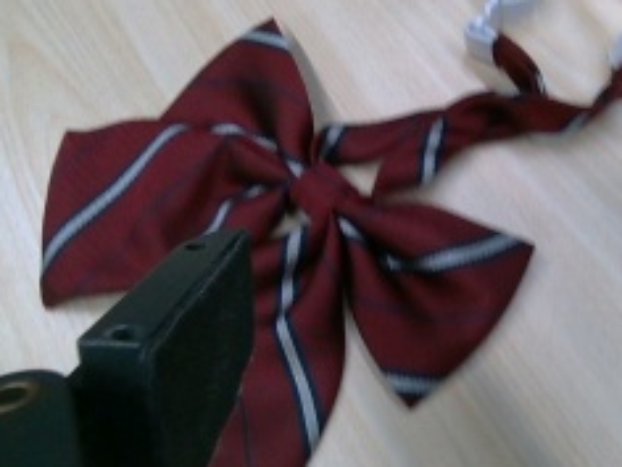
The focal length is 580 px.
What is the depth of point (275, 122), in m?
0.18
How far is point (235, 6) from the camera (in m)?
0.21
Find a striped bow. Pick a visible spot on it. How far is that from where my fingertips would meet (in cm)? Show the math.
Where the fingertips would meet: pixel (445, 252), depth: about 11.2 cm
Striped bow: pixel (304, 191), depth: about 17.1 cm
Forward = object depth - fingertip depth = 17.1 - 11.2 = 5.9 cm
Right of the fingertips: about -3.7 cm
Down from the fingertips: about -1.5 cm
Distance = sqrt(forward^2 + right^2 + down^2) = sqrt(5.9^2 + (-3.7)^2 + (-1.5)^2) = 7.1 cm
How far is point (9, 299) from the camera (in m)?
0.18
